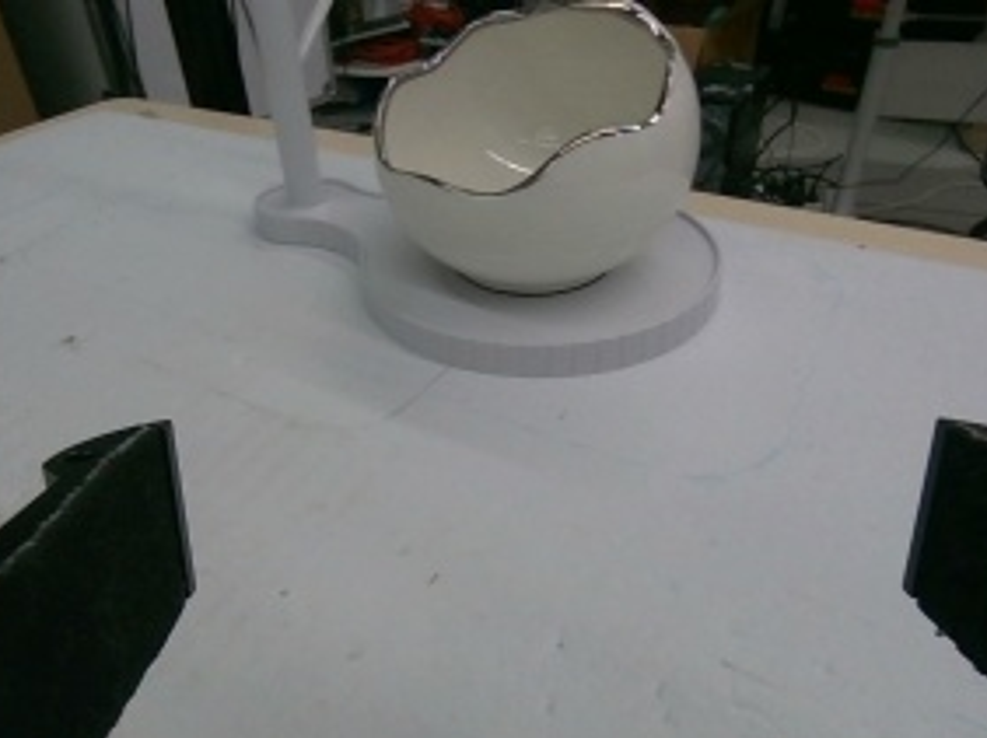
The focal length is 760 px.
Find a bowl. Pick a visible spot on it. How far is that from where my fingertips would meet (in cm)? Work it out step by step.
Where the fingertips would meet: at (525, 463), depth: about 11.2 cm
Bowl: at (533, 131), depth: about 35.9 cm
Ahead = object depth - fingertip depth = 35.9 - 11.2 = 24.7 cm
Right of the fingertips: about 2.4 cm
Down from the fingertips: about -14.2 cm
Distance = sqrt(ahead^2 + right^2 + down^2) = sqrt(24.7^2 + 2.4^2 + (-14.2)^2) = 28.6 cm
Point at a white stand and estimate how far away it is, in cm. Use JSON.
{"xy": [603, 327], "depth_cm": 30.7}
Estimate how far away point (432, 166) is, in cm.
34.6
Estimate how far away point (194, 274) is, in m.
0.39
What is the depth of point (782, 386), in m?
0.29
